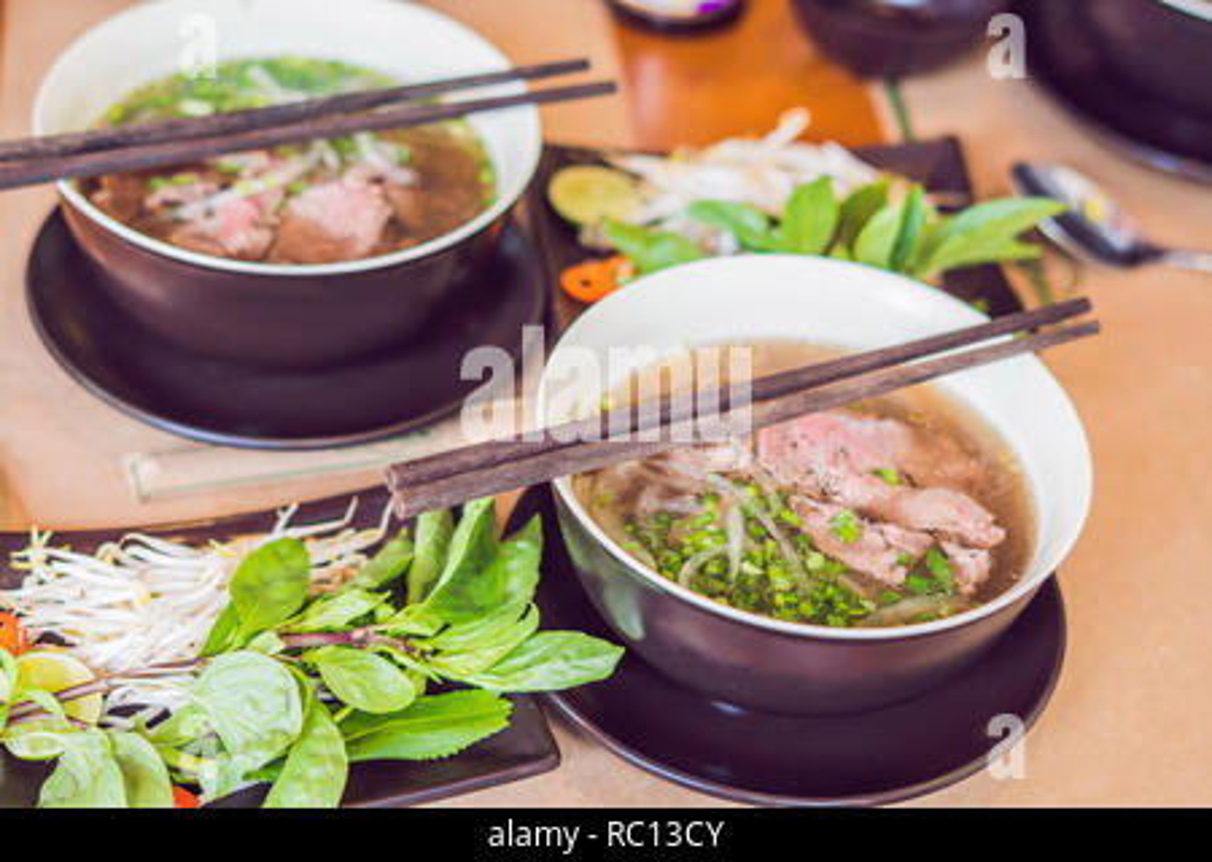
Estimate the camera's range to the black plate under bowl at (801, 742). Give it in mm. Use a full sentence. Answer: The z-distance from the camera to the black plate under bowl at (801, 742) is 593 millimetres.
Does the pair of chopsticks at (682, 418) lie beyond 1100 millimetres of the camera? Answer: No
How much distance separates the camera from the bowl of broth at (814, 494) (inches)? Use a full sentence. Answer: From where the picture was taken, the bowl of broth at (814, 494) is about 25.0 inches away.
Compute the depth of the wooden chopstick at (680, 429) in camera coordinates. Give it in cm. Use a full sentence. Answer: In this image, the depth of the wooden chopstick at (680, 429) is roughly 59.6 centimetres.
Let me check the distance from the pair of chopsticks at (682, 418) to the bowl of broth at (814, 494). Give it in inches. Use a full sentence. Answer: In the real scene, the pair of chopsticks at (682, 418) and the bowl of broth at (814, 494) are separated by 2.5 inches, point to point.
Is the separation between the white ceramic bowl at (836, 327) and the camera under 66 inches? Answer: Yes
